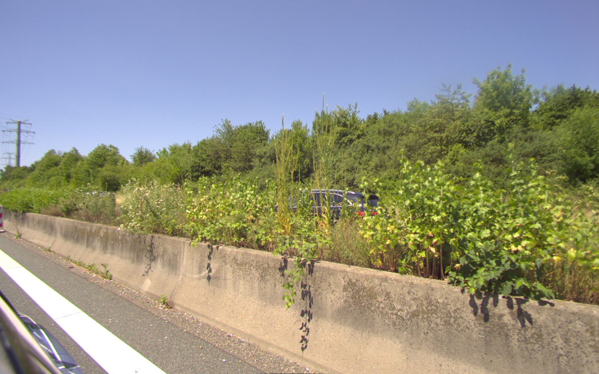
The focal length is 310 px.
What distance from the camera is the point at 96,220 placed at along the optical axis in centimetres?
717

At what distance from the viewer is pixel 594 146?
1984 centimetres

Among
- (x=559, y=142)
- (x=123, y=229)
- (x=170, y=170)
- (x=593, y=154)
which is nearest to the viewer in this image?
(x=123, y=229)

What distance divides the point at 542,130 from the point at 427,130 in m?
8.26

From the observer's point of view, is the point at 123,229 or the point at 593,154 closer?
the point at 123,229

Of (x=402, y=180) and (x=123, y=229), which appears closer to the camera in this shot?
(x=123, y=229)

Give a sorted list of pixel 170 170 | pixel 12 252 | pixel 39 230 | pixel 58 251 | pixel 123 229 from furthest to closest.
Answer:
pixel 170 170
pixel 39 230
pixel 12 252
pixel 58 251
pixel 123 229

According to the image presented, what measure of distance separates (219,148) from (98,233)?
3992 centimetres

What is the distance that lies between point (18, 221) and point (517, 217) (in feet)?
47.5

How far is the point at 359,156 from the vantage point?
29.5 m

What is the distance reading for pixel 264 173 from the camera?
36.6m

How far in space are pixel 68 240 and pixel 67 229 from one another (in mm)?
335

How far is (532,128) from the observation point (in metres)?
23.8

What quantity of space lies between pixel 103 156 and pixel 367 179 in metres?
87.5

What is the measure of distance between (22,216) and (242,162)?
32885mm

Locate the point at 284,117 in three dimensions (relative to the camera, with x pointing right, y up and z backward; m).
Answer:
(-0.13, 0.80, -3.70)

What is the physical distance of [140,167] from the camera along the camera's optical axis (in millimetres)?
72081

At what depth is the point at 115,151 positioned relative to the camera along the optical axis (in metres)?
79.5

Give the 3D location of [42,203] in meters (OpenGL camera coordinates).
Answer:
(-8.65, -0.58, -10.68)

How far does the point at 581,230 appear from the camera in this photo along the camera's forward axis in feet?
6.04

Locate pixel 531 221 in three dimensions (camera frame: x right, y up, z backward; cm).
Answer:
(146, -21, -192)

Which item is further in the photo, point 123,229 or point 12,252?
point 12,252

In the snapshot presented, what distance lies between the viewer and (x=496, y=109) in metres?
24.6
